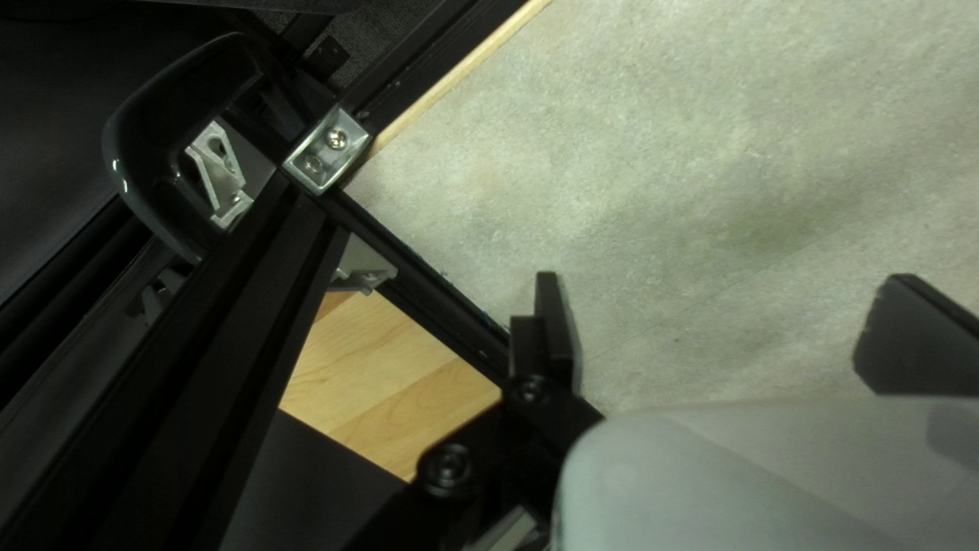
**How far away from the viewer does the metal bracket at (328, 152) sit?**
Approx. 23.0 centimeters.

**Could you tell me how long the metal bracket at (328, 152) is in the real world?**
Approx. 3.4 centimeters.

